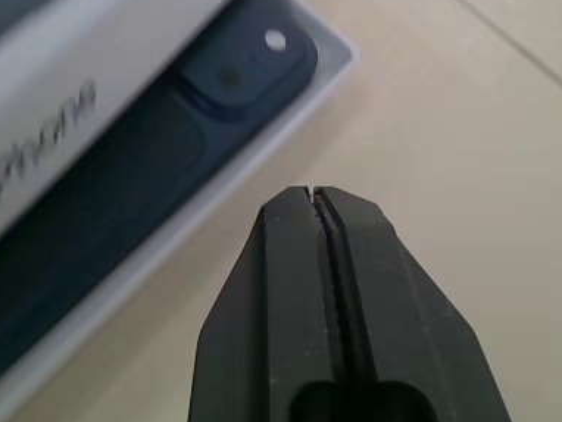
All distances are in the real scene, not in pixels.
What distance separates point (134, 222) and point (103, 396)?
0.128ft

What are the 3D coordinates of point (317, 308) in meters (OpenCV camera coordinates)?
(0.004, 0.011, 0.066)

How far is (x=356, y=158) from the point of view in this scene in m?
0.182

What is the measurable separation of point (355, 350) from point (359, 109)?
0.453 ft

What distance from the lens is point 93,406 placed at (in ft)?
0.422

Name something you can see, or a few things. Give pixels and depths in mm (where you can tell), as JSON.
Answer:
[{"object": "phone", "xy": [93, 213]}, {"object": "white box", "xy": [166, 209], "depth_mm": 134}]

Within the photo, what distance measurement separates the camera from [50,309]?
4.63 inches

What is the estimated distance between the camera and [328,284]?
72 millimetres

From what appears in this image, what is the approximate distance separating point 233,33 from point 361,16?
0.071 metres

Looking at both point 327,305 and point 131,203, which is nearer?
point 327,305

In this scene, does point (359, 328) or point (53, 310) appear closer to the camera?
point (359, 328)

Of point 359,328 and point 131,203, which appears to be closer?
point 359,328

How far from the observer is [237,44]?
0.158 meters

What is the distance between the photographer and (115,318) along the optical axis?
13.8cm

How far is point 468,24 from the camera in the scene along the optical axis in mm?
228

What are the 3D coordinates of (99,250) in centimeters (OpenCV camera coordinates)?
(-3.9, 0.8, 12.4)

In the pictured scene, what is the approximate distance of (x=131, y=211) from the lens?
0.130m

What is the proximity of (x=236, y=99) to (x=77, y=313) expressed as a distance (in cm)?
6.6
